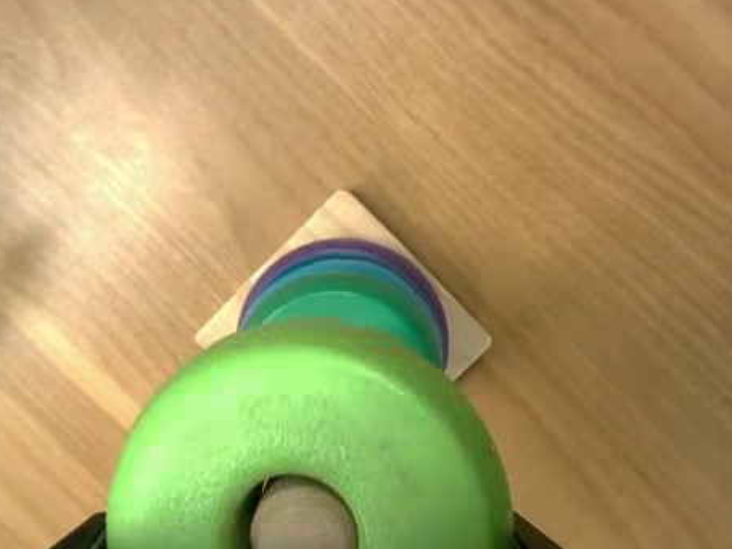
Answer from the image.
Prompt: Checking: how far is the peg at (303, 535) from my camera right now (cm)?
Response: Roughly 8.0 cm from the viewpoint.

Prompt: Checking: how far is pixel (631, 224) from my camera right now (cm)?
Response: Roughly 26.4 cm from the viewpoint.

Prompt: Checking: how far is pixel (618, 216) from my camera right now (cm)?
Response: Roughly 26.4 cm from the viewpoint.

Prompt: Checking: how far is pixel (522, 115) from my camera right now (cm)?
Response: Roughly 25.9 cm from the viewpoint.

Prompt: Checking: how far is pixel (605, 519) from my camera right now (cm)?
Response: Roughly 27.5 cm from the viewpoint.

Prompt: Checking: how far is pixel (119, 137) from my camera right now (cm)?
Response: Roughly 25.3 cm from the viewpoint.

